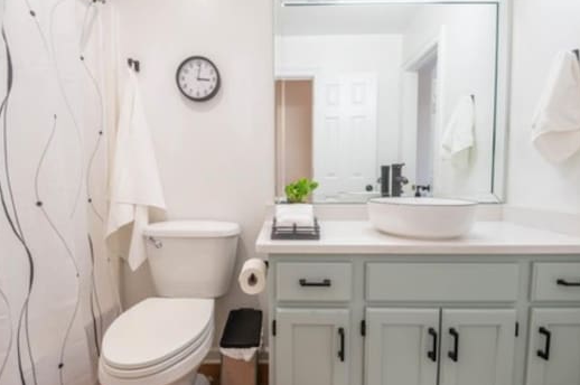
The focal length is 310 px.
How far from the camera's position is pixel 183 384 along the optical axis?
1214 millimetres

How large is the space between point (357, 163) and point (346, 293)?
727 mm

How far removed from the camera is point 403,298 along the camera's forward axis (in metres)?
1.14

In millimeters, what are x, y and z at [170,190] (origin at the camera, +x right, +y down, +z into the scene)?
(-635, -9, 1675)

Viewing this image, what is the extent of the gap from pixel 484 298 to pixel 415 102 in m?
0.98

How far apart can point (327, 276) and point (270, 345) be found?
343mm

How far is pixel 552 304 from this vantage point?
1.14 meters

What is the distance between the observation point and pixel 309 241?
1160 mm

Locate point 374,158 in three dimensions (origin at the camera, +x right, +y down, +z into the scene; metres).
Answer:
(0.44, -0.18, 1.63)

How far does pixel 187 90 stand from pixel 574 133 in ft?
5.62

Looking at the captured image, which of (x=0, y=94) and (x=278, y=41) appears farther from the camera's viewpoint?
(x=278, y=41)

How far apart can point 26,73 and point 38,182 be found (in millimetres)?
373

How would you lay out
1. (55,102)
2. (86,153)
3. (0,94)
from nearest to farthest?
(0,94)
(55,102)
(86,153)

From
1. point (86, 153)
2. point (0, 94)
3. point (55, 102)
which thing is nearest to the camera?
point (0, 94)

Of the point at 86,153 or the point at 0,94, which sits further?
the point at 86,153

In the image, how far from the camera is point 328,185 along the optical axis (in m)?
1.64

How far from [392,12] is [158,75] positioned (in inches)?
48.9

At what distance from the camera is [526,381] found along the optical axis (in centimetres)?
116

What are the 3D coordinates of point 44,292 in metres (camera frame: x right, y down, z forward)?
(-0.88, 0.36, 1.13)

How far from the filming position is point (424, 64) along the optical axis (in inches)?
63.2

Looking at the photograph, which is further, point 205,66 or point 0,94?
point 205,66

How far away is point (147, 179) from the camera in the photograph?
1.56m

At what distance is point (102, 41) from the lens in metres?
1.52
